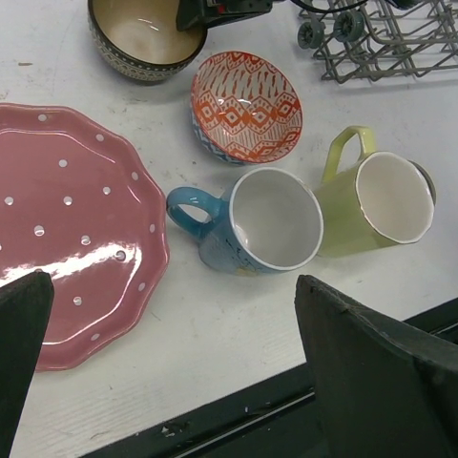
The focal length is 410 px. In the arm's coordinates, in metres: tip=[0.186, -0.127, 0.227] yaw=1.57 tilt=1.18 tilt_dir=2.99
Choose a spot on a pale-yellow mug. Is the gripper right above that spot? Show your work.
Pale-yellow mug: at (375, 197)
Going straight down, the gripper lands at: (100, 314)
Error right in the picture ≈ 0.239 m
Error up in the picture ≈ 0.112 m
Picture right, in the arm's axes = (cos(yaw), sin(yaw)) = (cos(1.57), sin(1.57)) = (0.001, 1.000)
Picture up, in the arm's axes = (-sin(yaw), cos(yaw)) = (-1.000, 0.001)
Move = error right × picture right + error up × picture up = 0.239 × (0.001, 1.000) + 0.112 × (-1.000, 0.001) = (-0.112, 0.239) m
Target = tip + move = (0.186, -0.127) + (-0.112, 0.239) = (0.074, 0.112) m
Distance to move = √((-0.112)² + 0.239²) = 0.264 m
Lined up (within 0.02 m)? 0.264 ≥ 0.02, so no
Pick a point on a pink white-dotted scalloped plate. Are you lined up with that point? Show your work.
Pink white-dotted scalloped plate: at (21, 193)
Going straight down, the gripper lands at: (100, 314)
Error right in the picture ≈ -0.063 m
Error up in the picture ≈ 0.087 m
Picture right, in the arm's axes = (cos(yaw), sin(yaw)) = (cos(1.57), sin(1.57)) = (0.001, 1.000)
Picture up, in the arm's axes = (-sin(yaw), cos(yaw)) = (-1.000, 0.001)
Move = error right × picture right + error up × picture up = -0.063 × (0.001, 1.000) + 0.087 × (-1.000, 0.001) = (-0.087, -0.063) m
Target = tip + move = (0.186, -0.127) + (-0.087, -0.063) = (0.099, -0.190) m
Distance to move = √((-0.087)² + (-0.063)²) = 0.107 m
Lined up (within 0.02 m)? 0.107 ≥ 0.02, so no
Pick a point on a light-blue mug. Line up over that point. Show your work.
Light-blue mug: at (260, 234)
Going straight down, the gripper lands at: (100, 314)
Error right in the picture ≈ 0.148 m
Error up in the picture ≈ 0.081 m
Picture right, in the arm's axes = (cos(yaw), sin(yaw)) = (cos(1.57), sin(1.57)) = (0.001, 1.000)
Picture up, in the arm's axes = (-sin(yaw), cos(yaw)) = (-1.000, 0.001)
Move = error right × picture right + error up × picture up = 0.148 × (0.001, 1.000) + 0.081 × (-1.000, 0.001) = (-0.081, 0.148) m
Target = tip + move = (0.186, -0.127) + (-0.081, 0.148) = (0.105, 0.021) m
Distance to move = √((-0.081)² + 0.148²) = 0.169 m
Lined up before moving (within 0.02 m)? 0.169 ≥ 0.02, so no
